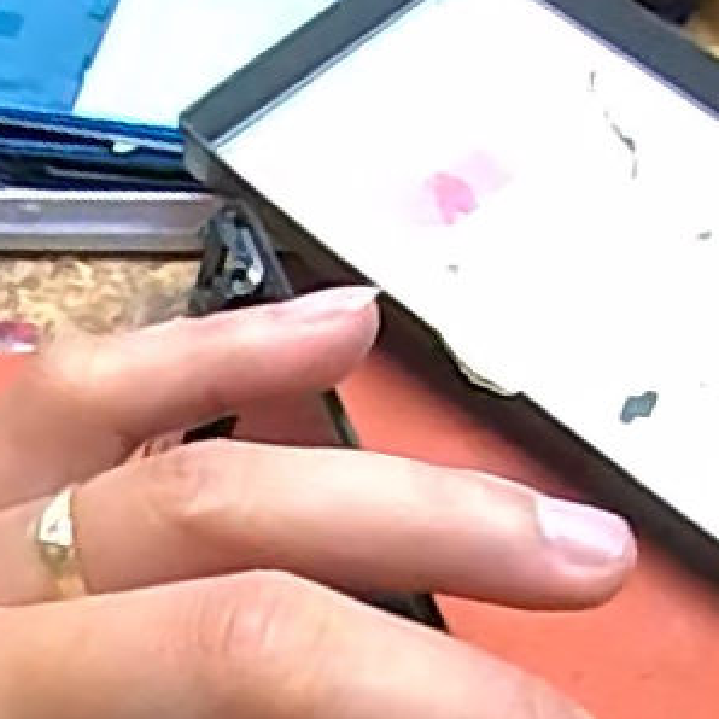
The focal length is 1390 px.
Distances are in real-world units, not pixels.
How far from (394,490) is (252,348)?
32mm

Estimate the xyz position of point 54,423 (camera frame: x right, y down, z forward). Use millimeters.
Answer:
(-40, 9, 187)

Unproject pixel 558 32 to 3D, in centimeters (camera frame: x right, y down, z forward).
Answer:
(4.9, -8.0, 34.1)

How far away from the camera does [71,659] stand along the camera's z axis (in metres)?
0.149

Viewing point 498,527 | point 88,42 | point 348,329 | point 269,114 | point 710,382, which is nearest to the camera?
point 498,527

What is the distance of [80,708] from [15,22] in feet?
0.820

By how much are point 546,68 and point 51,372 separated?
18.4cm

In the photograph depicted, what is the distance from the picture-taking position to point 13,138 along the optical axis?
13.10 inches

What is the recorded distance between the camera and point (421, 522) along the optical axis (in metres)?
0.163

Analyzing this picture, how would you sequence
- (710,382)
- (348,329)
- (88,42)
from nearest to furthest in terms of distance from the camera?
(348,329), (710,382), (88,42)

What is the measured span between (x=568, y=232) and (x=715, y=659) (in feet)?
0.343

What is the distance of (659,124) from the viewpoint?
32.5cm

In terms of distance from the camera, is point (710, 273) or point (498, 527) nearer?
point (498, 527)

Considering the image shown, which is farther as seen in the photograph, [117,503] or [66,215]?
[66,215]

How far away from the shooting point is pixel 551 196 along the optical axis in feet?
1.038

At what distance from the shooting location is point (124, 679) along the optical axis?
145 mm

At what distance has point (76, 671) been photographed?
0.148 m

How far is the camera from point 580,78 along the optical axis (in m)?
0.333

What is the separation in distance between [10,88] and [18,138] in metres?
0.015

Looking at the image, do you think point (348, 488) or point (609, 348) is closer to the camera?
point (348, 488)

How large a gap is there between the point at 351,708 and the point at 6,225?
208mm

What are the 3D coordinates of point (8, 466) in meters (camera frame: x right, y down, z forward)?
(-0.046, 0.014, 0.189)

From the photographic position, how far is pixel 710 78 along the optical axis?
32.4 cm
